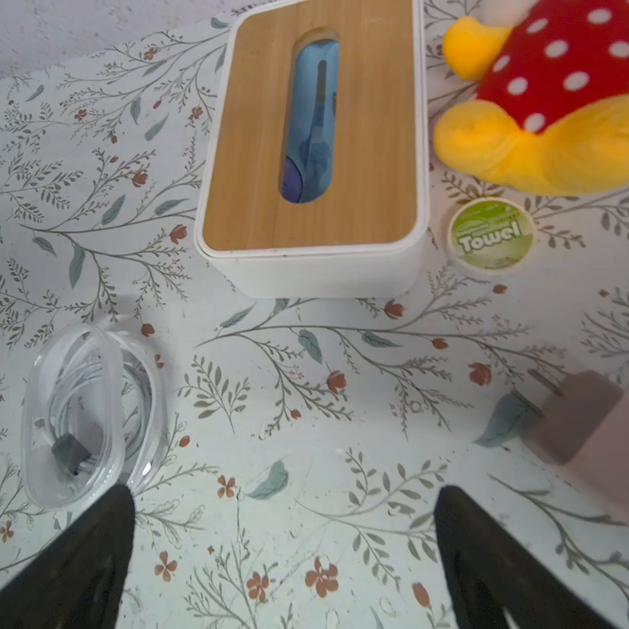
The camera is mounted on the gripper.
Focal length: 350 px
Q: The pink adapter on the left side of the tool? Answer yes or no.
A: no
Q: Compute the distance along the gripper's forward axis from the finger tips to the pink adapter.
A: 45mm
